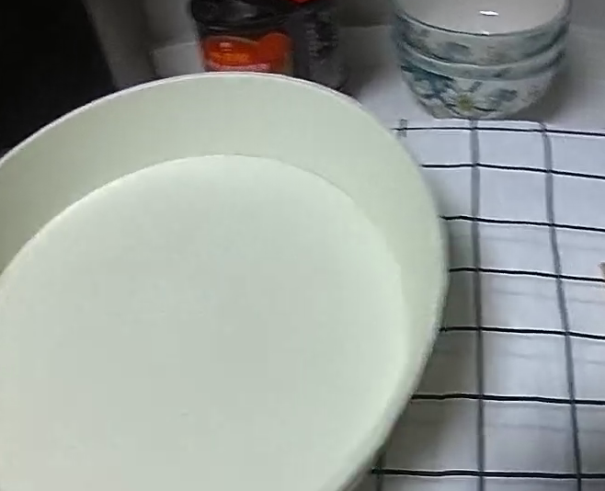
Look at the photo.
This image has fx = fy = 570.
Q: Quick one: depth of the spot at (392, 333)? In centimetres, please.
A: 26 centimetres.
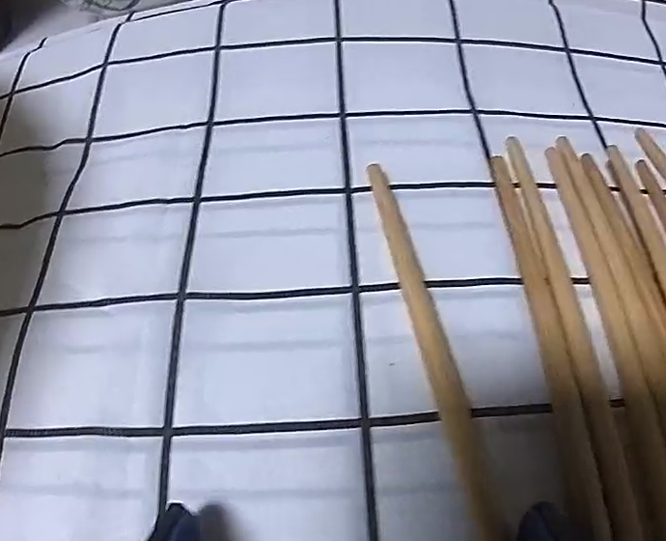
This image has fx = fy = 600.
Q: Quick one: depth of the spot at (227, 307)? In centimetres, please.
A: 16 centimetres.
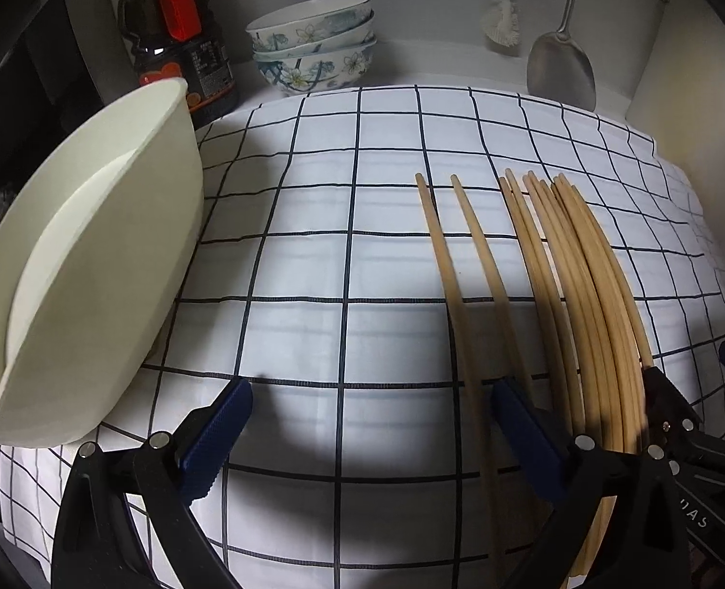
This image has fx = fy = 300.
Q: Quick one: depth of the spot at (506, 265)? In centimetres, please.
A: 14 centimetres.
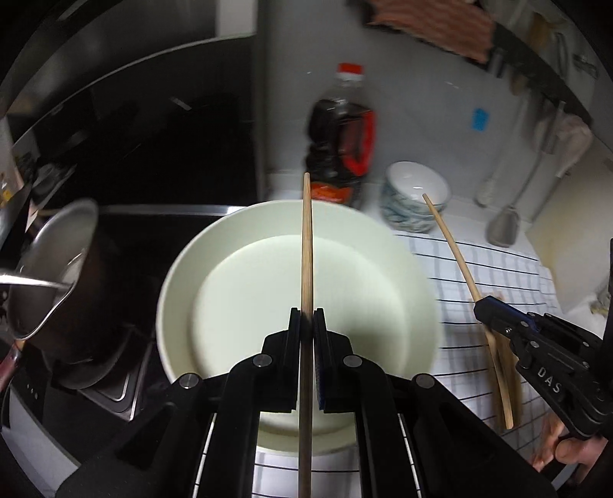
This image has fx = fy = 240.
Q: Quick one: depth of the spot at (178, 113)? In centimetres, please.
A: 26 centimetres.
